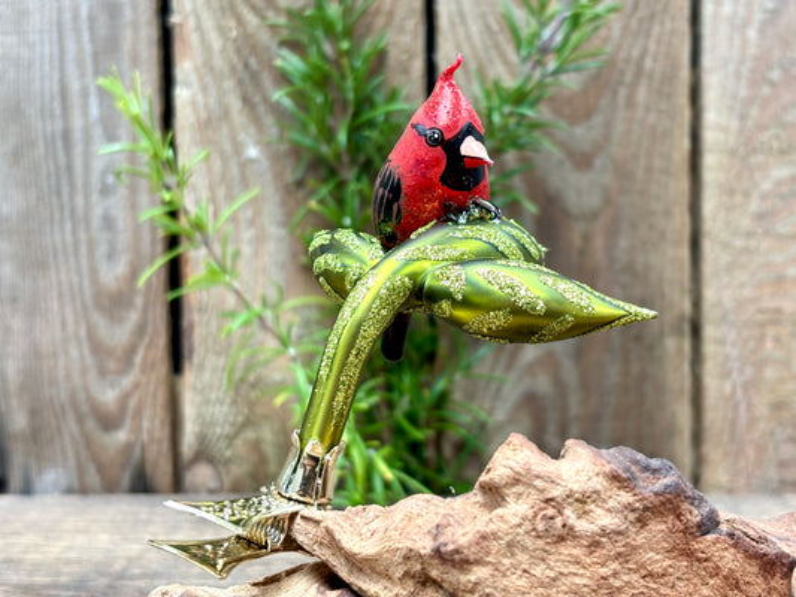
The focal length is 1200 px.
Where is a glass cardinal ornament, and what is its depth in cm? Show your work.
Location: (403, 281)
Opposite edges: (211, 572), (489, 160)
Span in the image = sqrt((489 - 211)^2 + (572 - 160)^2) = 497 px
Physical span: about 11.3 cm
Distance = focal length * physical span / span in the image = 1200 * 11.3 / 497 = 27.3 cm
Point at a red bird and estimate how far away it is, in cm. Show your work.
Location: (430, 176)
Opposite edges: (383, 352), (460, 54)
Span in the image = sqrt((460 - 383)^2 + (352 - 54)^2) = 308 px
Physical span: about 7.2 cm
Distance = focal length * physical span / span in the image = 1200 * 7.2 / 308 = 28.1 cm
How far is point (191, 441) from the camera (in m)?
0.414
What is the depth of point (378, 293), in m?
0.271
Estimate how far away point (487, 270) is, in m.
0.264
